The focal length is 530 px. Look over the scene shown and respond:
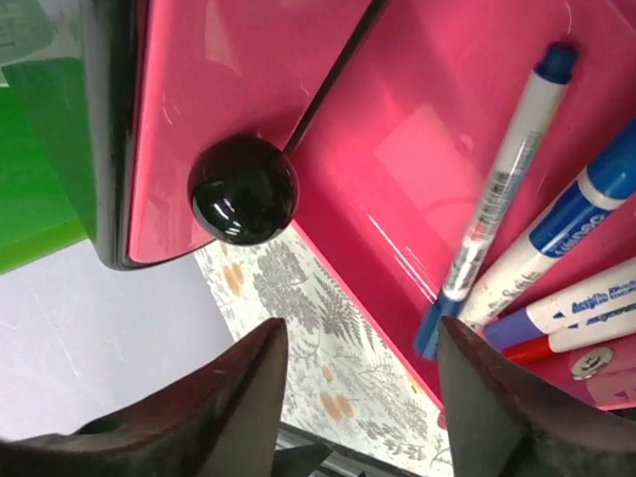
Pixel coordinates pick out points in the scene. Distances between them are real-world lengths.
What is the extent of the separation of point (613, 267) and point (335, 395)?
454 millimetres

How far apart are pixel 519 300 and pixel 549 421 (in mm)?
133

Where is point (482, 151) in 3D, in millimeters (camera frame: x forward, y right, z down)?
(186, 59, -31)

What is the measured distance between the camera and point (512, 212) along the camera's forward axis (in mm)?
188

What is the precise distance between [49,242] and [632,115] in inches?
19.13

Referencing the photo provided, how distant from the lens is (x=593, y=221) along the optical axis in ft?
0.48

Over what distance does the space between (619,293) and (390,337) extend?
0.354 ft

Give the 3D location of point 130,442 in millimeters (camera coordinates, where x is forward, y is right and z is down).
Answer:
(65, -23, 25)

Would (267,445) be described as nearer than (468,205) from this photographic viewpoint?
Yes

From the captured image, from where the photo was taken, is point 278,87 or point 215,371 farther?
point 278,87

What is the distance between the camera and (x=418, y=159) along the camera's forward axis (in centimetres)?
21.1

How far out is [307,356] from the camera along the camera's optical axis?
593mm

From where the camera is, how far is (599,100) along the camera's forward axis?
0.15 metres

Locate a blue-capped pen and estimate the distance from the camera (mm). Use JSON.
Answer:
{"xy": [493, 199], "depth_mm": 178}

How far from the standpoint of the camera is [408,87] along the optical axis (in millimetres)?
199

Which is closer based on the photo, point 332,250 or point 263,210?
point 263,210

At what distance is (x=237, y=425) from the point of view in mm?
97

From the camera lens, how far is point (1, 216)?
493 millimetres
